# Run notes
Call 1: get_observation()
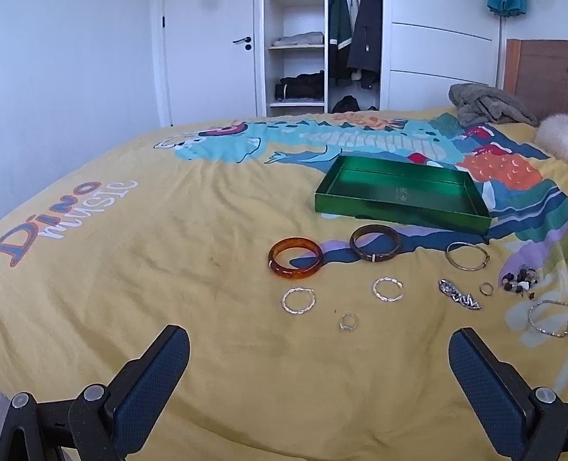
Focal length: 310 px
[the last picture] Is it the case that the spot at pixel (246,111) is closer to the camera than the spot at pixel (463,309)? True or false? false
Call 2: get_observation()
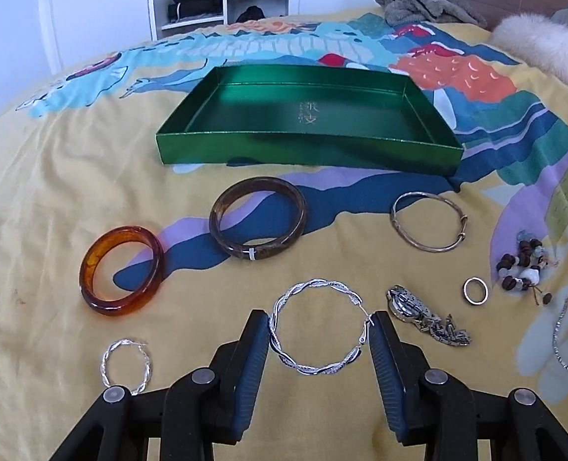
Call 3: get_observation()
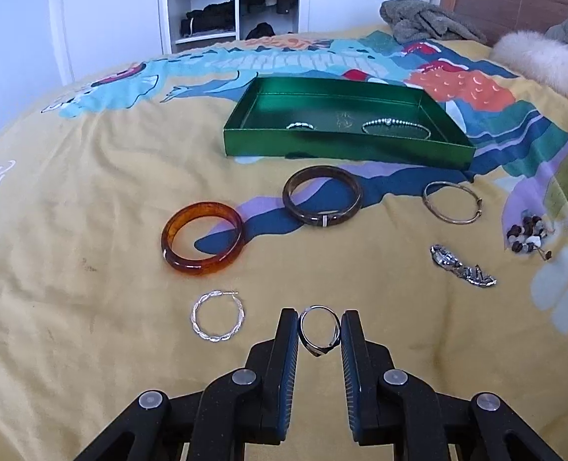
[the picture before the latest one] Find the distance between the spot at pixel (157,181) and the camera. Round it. about 1 foot
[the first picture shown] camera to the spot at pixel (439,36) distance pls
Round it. about 4 feet
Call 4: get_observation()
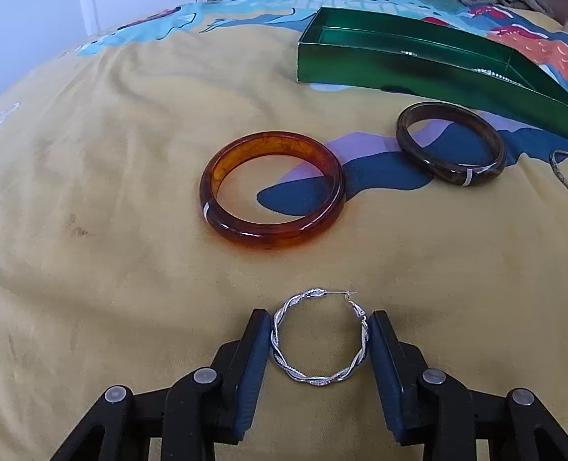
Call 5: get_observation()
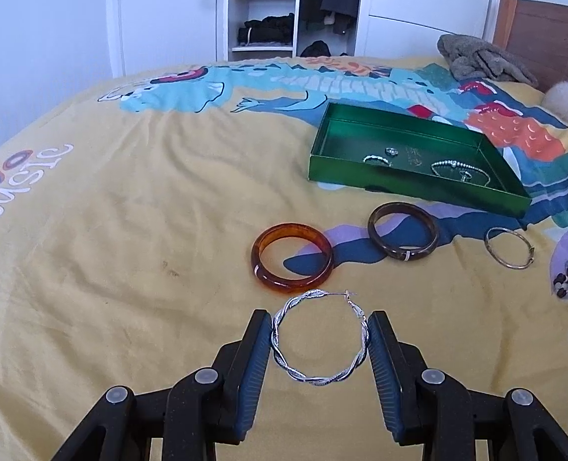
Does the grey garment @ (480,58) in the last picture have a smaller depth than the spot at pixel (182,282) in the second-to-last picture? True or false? false
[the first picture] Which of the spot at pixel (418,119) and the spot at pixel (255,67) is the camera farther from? the spot at pixel (255,67)
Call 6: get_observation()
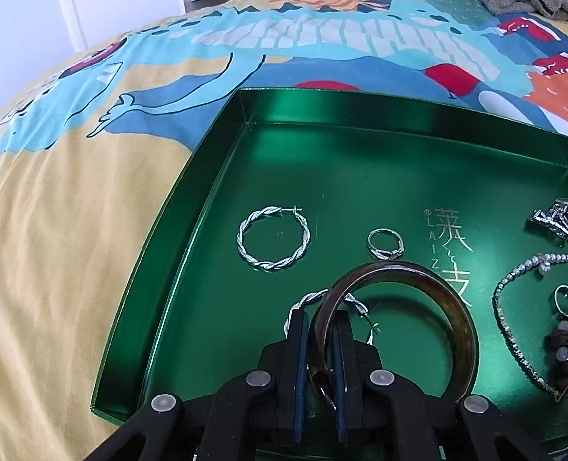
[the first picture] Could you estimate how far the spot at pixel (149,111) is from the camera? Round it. about 8 feet
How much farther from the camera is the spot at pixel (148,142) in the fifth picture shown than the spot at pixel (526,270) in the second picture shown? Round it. 1 foot
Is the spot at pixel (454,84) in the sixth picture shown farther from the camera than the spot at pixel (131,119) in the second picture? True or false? false
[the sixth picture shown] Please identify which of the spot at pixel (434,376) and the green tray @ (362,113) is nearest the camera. the spot at pixel (434,376)
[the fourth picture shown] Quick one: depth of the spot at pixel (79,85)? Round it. about 1 foot
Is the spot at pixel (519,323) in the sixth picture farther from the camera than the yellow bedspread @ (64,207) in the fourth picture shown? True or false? false
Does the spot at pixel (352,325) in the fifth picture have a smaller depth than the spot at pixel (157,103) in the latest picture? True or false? true
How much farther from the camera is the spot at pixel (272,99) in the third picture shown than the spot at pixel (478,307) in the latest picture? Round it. 1 foot
